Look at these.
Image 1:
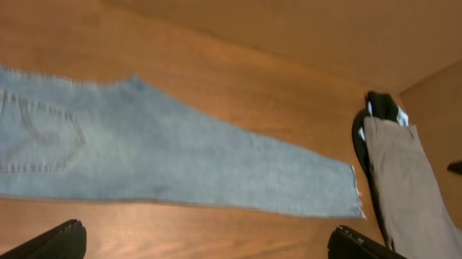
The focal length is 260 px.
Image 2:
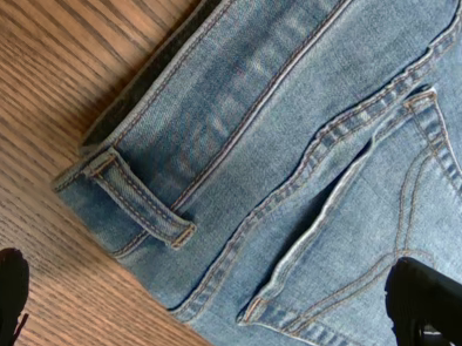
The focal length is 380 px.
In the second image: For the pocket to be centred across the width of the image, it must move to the left.
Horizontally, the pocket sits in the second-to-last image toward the left.
